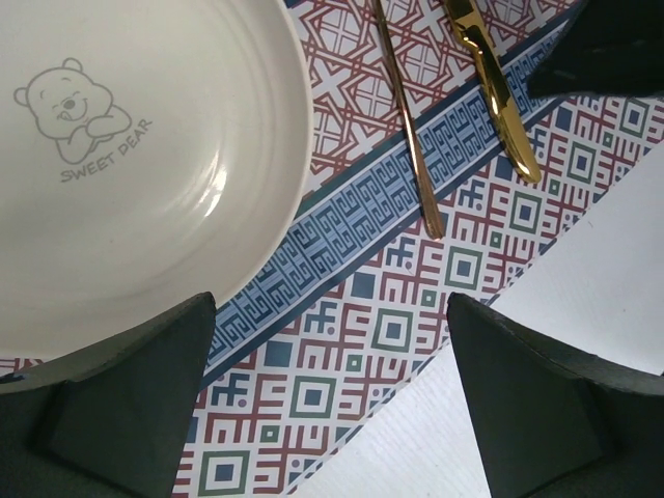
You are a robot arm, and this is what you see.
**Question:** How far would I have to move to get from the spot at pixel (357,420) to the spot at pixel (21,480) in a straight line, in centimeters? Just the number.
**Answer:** 20.7

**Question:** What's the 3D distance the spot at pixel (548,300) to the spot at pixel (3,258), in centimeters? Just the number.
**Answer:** 32.3

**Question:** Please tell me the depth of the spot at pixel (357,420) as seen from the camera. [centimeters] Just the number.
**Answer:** 24.8

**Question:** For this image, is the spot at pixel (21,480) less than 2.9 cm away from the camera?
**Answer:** nope

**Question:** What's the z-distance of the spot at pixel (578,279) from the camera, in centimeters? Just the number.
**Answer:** 30.5

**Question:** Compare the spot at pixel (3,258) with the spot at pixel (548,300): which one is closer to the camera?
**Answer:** spot at pixel (3,258)

